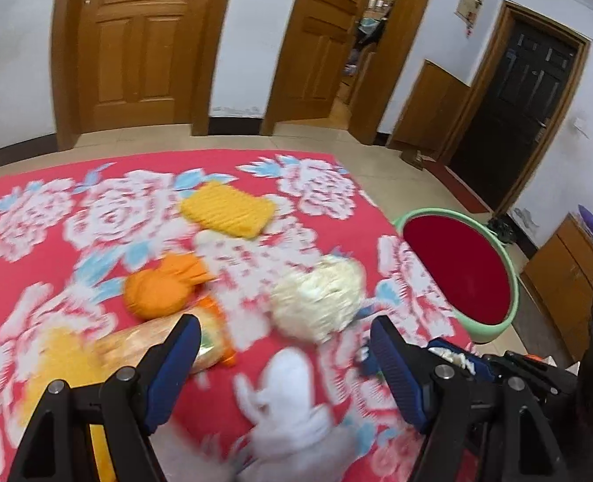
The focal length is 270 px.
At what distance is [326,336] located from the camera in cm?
16.4

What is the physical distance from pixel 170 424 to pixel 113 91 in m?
1.825

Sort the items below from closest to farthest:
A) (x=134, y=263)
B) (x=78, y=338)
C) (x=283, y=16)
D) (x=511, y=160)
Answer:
(x=78, y=338)
(x=134, y=263)
(x=283, y=16)
(x=511, y=160)

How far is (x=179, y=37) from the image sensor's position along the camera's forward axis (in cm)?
113.6

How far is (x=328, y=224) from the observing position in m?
0.293

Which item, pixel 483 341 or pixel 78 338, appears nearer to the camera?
pixel 78 338

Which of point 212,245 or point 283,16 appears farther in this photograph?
point 283,16

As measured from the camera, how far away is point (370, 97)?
1926 millimetres

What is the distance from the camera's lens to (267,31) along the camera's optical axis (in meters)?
1.178

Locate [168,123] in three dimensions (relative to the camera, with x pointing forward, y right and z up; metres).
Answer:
(1.519, -0.836, 0.783)

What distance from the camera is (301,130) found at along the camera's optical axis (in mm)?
1924

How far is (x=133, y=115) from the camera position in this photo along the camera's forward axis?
1374mm

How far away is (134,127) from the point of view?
1425 mm

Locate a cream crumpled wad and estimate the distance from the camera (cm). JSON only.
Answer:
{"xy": [318, 299], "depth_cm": 15.7}

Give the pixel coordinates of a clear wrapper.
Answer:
[138,345]

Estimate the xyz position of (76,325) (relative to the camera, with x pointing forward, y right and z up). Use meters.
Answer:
(0.139, -0.158, -0.060)

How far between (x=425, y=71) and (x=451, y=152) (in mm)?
1005

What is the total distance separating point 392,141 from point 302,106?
0.839 metres

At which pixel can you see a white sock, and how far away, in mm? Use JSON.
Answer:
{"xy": [292, 400], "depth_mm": 117}

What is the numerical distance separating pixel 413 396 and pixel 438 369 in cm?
1.3
